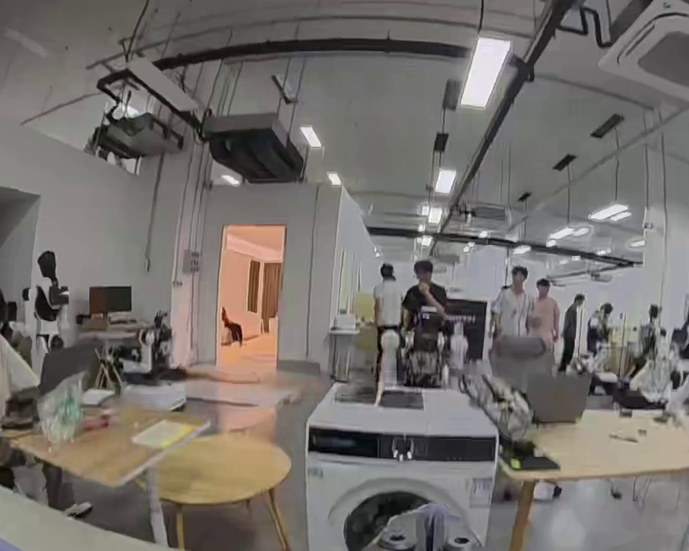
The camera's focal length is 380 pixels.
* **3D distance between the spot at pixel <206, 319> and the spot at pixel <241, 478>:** 5.13 m
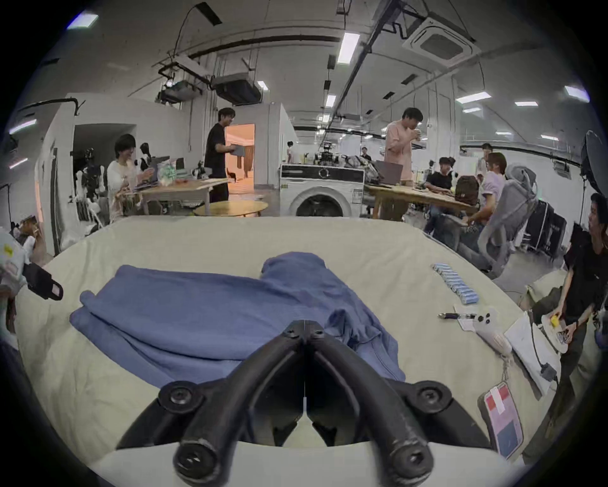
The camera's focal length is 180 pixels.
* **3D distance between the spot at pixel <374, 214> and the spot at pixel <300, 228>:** 0.78 m
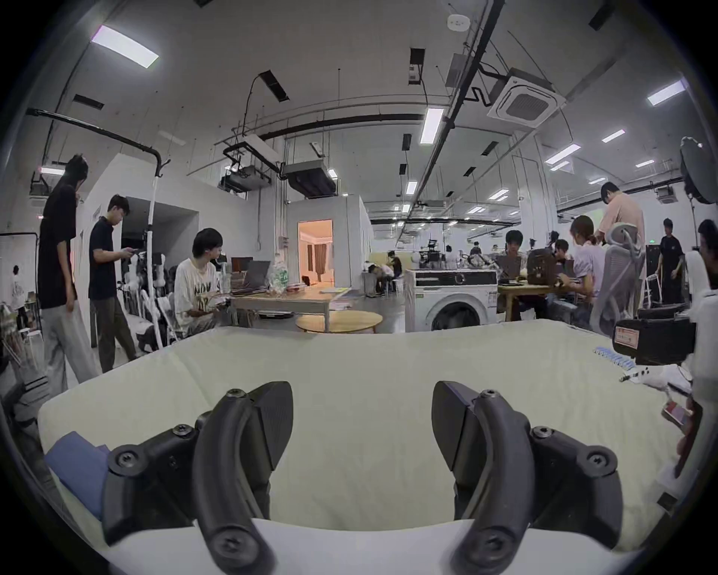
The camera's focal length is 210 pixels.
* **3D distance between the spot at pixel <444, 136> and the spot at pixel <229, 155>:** 4.95 m
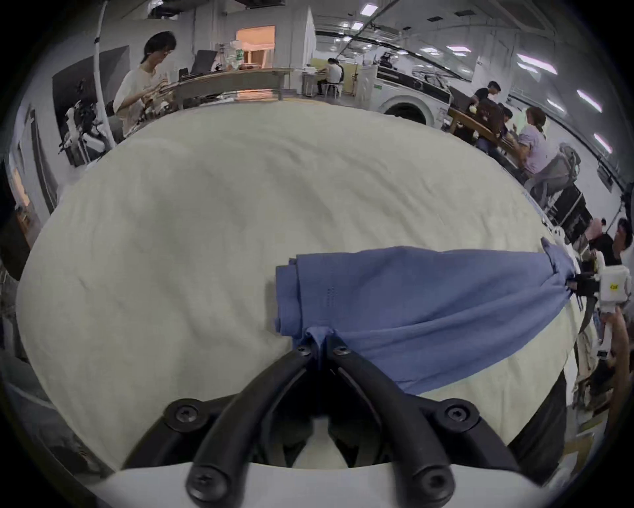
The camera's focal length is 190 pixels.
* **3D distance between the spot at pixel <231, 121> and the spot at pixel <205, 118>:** 0.16 m
